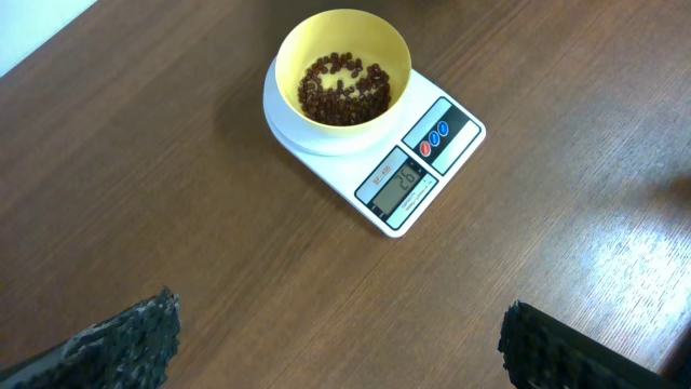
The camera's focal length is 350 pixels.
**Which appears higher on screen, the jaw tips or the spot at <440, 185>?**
the spot at <440, 185>

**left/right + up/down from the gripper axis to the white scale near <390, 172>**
right 4.4 cm, then down 6.0 cm

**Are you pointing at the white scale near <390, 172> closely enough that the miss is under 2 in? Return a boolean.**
false

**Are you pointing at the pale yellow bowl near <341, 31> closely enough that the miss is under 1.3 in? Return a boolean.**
false

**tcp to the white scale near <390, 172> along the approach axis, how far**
~25.1 cm

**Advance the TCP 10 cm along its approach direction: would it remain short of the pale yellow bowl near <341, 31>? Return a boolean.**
true

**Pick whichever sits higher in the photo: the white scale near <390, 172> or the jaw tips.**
the white scale near <390, 172>

